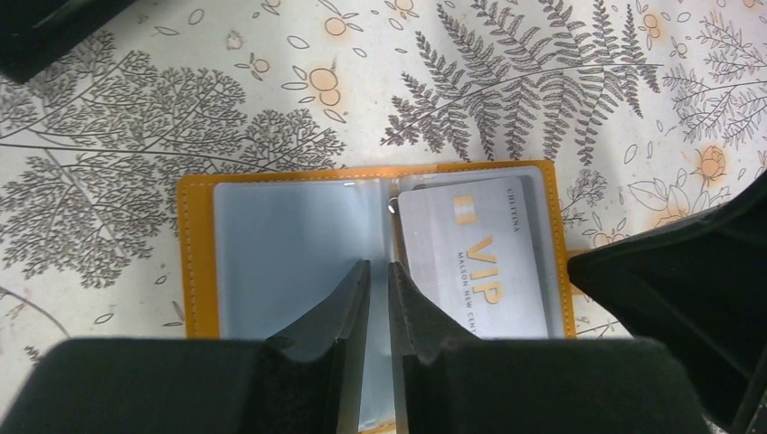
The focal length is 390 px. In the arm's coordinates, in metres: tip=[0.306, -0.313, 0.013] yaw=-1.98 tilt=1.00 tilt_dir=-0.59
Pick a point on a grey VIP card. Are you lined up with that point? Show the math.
Grey VIP card: at (464, 219)
Going straight down, the gripper lands at: (374, 269)
Error right in the picture ≈ 0.035 m
Error up in the picture ≈ 0.021 m
Picture right, in the arm's axes = (cos(yaw), sin(yaw)) = (cos(-1.98), sin(-1.98)) = (-0.398, -0.917)
Picture up, in the arm's axes = (-sin(yaw), cos(yaw)) = (0.917, -0.398)
Move = error right * picture right + error up * picture up = 0.035 * (-0.398, -0.917) + 0.021 * (0.917, -0.398) = (0.005, -0.040) m
Target = tip + move = (0.306, -0.313) + (0.005, -0.040) = (0.311, -0.353) m
Distance to move = sqrt(0.005^2 + (-0.040)^2) = 0.040 m
Lined up (within 0.02 m)? 0.040 >= 0.02, so no
